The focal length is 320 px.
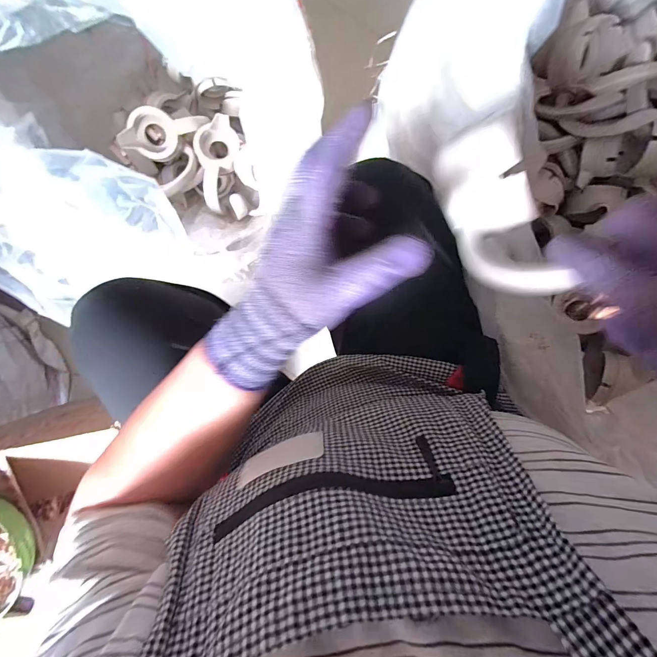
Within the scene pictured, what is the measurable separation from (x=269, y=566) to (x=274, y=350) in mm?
124

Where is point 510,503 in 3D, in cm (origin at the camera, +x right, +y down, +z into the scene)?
(10.2, 9.8, 18.0)

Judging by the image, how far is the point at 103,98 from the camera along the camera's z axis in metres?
0.847

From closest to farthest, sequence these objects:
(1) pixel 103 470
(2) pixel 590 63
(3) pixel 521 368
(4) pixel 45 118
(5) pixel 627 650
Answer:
(5) pixel 627 650
(1) pixel 103 470
(3) pixel 521 368
(2) pixel 590 63
(4) pixel 45 118

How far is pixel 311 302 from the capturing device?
20.4cm

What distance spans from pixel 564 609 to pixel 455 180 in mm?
262

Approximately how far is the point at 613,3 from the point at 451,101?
0.461 meters

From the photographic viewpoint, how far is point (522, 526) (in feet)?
0.552

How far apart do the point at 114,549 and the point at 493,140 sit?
1.257 feet

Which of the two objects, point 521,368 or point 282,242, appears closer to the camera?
point 282,242

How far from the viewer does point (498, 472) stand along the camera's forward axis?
198 mm

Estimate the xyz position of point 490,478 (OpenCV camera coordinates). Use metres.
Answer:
(0.098, 0.091, 0.194)

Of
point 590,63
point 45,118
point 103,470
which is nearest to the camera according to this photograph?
point 103,470

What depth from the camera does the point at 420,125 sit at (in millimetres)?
364

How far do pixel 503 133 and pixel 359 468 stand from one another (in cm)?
25.3

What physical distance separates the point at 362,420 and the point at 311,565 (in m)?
0.124

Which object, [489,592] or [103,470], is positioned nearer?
[489,592]

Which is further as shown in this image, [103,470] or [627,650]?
[103,470]

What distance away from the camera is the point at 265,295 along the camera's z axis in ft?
0.712

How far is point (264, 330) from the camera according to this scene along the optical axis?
0.731 ft

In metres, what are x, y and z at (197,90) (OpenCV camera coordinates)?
(-0.286, -0.520, 0.694)

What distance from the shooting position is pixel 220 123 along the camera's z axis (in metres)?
0.651

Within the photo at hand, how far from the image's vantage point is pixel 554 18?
0.920 feet
